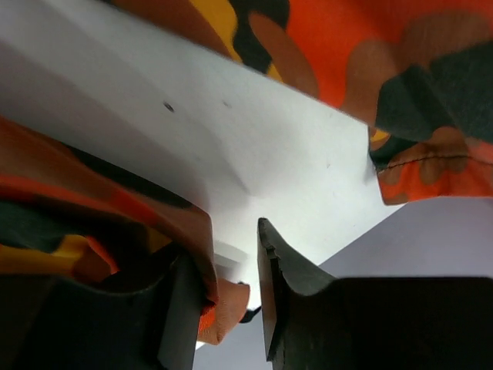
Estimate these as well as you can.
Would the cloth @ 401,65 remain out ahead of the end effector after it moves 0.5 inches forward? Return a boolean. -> True
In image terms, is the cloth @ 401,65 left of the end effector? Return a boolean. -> False
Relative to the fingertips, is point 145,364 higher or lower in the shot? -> Lower
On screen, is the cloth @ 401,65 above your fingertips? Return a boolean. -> True
